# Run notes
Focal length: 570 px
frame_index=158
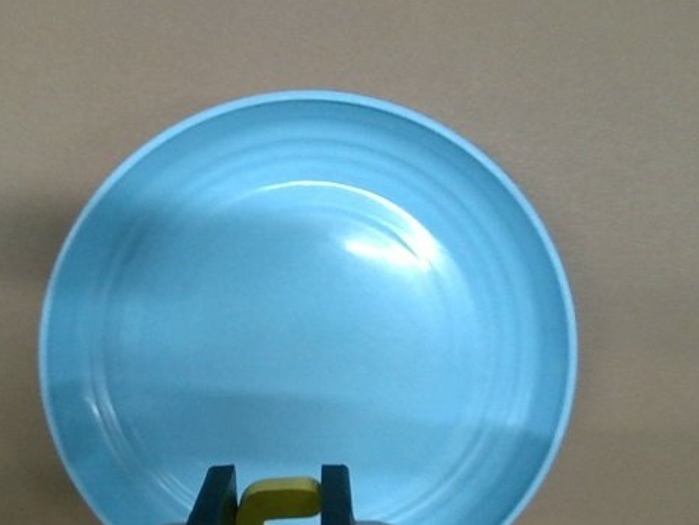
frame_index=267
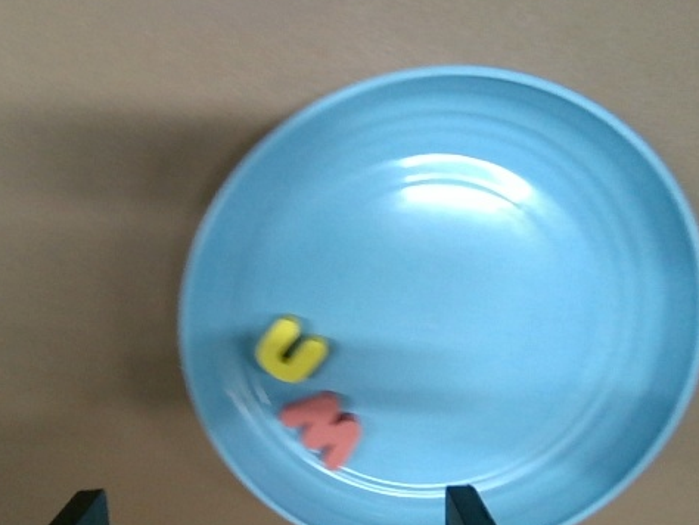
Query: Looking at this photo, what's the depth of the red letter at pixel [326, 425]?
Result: 238 millimetres
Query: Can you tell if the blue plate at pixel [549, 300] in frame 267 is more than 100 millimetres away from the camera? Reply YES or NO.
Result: YES
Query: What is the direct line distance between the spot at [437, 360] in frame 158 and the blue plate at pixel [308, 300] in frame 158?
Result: 57 millimetres
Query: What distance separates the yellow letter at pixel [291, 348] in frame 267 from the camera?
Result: 233 millimetres
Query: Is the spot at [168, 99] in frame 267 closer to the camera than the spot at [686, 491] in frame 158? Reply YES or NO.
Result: YES
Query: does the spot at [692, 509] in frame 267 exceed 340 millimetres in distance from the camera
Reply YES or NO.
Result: NO
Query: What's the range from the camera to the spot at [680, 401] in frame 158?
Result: 245 millimetres
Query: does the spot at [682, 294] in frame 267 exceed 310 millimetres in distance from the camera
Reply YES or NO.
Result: NO
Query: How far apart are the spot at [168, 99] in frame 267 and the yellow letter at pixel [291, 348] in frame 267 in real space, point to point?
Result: 109 millimetres
